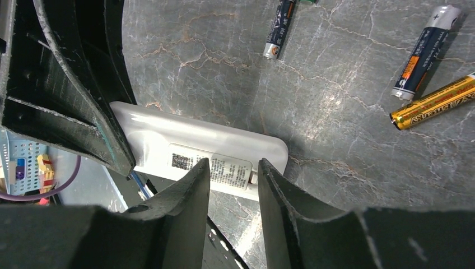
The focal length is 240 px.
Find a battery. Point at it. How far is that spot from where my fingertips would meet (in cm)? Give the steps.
Where the fingertips would meet: pixel (233, 162), depth ≈ 15.0 cm
Battery: pixel (446, 13), depth ≈ 10.6 cm
Ahead = object depth - fingertip depth = 10.6 - 15.0 = -4.4 cm
Right of the fingertips ≈ 9.4 cm
Down from the fingertips ≈ -7.0 cm
Distance = √(ahead² + right² + down²) = √((-4.4)² + 9.4² + (-7.0)²) = 12.5 cm
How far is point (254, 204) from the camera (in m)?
0.20
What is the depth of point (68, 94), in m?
0.14
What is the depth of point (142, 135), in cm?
15.8
